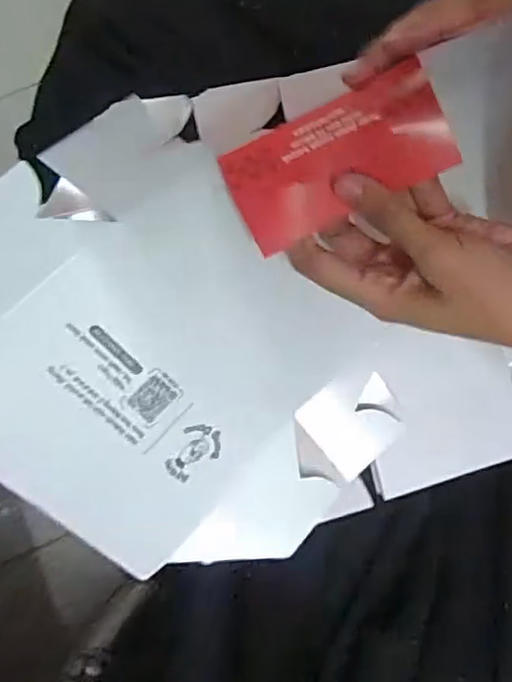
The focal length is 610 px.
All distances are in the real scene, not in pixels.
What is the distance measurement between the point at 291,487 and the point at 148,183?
21.1 cm

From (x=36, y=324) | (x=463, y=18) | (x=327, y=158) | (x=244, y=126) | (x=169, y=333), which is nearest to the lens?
(x=463, y=18)

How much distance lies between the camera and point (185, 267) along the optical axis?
33.2 cm

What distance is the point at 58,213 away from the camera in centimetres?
28.2

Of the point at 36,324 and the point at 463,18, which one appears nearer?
the point at 463,18

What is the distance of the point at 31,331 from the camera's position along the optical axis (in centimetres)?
30.5

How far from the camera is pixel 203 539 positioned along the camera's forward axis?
392mm

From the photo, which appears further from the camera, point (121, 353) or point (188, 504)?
point (188, 504)

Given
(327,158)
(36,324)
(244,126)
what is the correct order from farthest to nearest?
(244,126)
(36,324)
(327,158)

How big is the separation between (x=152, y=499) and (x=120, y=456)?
3.5 cm

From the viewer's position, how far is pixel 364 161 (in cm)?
27.4

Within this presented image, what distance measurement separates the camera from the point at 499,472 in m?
0.41

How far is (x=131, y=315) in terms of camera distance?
32.6cm

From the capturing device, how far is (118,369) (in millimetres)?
335

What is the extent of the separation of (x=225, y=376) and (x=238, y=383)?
0.01m

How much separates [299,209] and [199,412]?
14.1 centimetres

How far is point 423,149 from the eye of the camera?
10.59 inches

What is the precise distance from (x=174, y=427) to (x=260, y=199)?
146mm

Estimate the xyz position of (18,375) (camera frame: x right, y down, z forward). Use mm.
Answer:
(-112, 14, 312)

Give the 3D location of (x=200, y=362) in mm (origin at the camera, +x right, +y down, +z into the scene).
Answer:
(-31, 10, 360)

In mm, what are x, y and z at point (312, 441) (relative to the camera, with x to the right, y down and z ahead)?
(37, 61, 407)

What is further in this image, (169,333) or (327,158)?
(169,333)

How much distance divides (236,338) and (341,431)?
0.318ft
